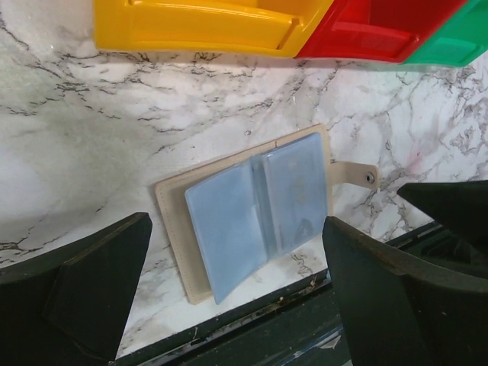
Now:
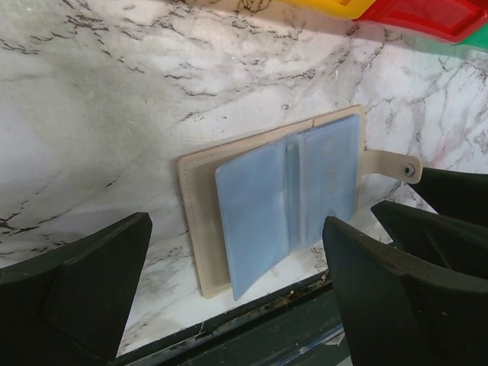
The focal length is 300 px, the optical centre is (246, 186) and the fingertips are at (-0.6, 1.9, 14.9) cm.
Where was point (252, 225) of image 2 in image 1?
[226, 237]
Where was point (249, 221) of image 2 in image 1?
[223, 233]
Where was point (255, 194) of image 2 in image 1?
[226, 209]
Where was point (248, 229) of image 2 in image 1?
[223, 241]
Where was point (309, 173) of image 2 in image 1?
[277, 188]
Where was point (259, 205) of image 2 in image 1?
[232, 219]
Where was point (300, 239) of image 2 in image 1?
[276, 248]
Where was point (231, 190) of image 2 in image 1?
[203, 207]
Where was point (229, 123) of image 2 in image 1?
[198, 151]
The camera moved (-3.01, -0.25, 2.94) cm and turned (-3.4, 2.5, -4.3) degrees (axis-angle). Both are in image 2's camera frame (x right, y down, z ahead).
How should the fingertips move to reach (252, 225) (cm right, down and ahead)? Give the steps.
In image 1: (226, 237)
Lens distortion: small
Without the rotation = (226, 237) rotated by (3.4, -2.5, 4.3) degrees = (210, 217)
Disparity in x = 210 - 252 = -42 px
Pixels from centre = 210 - 246 = -36 px
Depth = (focal length × move right - pixels from centre × move ahead) / disparity = (300 × (-3.01) - (-36) × 2.94) / (-42) = (-903 - (-105.84)) / (-42) = -797.16 / (-42) = 19.0 cm
Right of the camera = (x - centre x) × depth / focal length = (252 - 246) × 19.0 / 300 = 0.4 cm
Down from the camera = (y - centre y) × depth / focal length = (225 - 186) × 19.0 / 300 = 2.5 cm
Offset = (right, down, depth) - fingertips = (0.4, 2.5, 19.0) - (-0.6, 1.9, 14.9) = (1.0, 0.6, 4.1) cm
Between the fingers? no
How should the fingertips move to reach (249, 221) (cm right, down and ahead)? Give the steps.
In image 1: (223, 233)
Lens distortion: small
Without the rotation = (223, 233) rotated by (3.4, -2.5, 4.3) degrees = (207, 213)
Disparity in x = 207 - 249 = -42 px
Pixels from centre = 207 - 246 = -39 px
Depth = (focal length × move right - pixels from centre × move ahead) / disparity = (300 × (-3.01) - (-39) × 2.94) / (-42) = (-903 - (-114.66)) / (-42) = -788.34 / (-42) = 18.8 cm
Right of the camera = (x - centre x) × depth / focal length = (249 - 246) × 18.8 / 300 = 0.2 cm
Down from the camera = (y - centre y) × depth / focal length = (221 - 186) × 18.8 / 300 = 2.2 cm
Offset = (right, down, depth) - fingertips = (0.2, 2.2, 18.8) - (-0.6, 1.9, 14.9) = (0.8, 0.3, 3.9) cm
Between the fingers? no
